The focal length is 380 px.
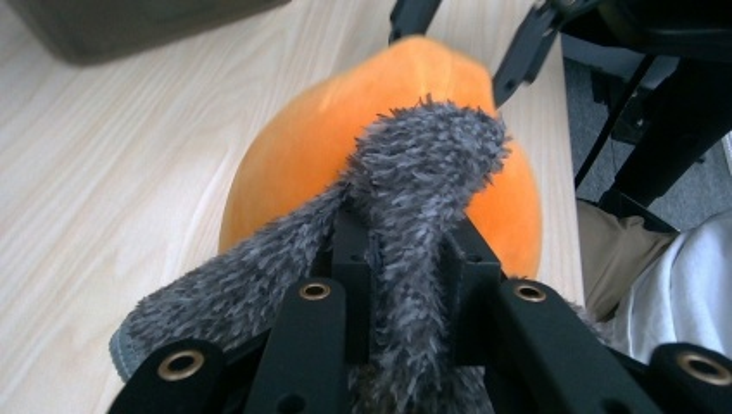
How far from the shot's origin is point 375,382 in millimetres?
73

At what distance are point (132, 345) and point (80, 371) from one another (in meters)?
0.12

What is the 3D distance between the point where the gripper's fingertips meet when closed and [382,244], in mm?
29

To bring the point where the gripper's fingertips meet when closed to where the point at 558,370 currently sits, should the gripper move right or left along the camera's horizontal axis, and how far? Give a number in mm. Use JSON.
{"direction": "right", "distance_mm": 17}

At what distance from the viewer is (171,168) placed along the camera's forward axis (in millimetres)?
229

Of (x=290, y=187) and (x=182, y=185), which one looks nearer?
(x=290, y=187)

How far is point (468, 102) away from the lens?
0.13 m

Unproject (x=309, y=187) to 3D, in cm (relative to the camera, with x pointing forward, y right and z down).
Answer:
(10.9, -1.6, -0.6)

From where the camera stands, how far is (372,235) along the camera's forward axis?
0.286ft

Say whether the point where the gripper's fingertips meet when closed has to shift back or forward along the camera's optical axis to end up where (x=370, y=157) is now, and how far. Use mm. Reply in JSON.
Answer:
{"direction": "back", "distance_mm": 20}

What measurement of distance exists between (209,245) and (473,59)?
25.1cm

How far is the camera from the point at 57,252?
0.20m

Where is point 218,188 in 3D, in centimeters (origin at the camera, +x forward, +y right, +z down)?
(22.6, -8.9, -1.1)

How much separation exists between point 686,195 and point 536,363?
4.703 feet

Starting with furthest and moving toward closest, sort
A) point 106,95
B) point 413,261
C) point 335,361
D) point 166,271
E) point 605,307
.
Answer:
point 605,307
point 106,95
point 166,271
point 413,261
point 335,361

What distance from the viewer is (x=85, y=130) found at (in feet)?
0.78

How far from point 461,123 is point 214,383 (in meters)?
0.08

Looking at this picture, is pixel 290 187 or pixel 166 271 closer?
pixel 290 187

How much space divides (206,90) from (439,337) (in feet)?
0.83

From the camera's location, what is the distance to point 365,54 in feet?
0.99

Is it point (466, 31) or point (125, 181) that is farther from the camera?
point (466, 31)

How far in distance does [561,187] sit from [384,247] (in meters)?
0.22

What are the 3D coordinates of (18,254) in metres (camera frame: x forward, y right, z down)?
(0.193, -0.181, 0.024)

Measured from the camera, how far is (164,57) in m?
0.28

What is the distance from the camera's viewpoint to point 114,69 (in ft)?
0.87

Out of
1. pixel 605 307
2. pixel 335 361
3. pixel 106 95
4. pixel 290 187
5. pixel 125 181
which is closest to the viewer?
pixel 335 361

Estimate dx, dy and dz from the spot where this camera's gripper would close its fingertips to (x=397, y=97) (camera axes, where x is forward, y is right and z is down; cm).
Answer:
(0.4, 0.0, -4.2)
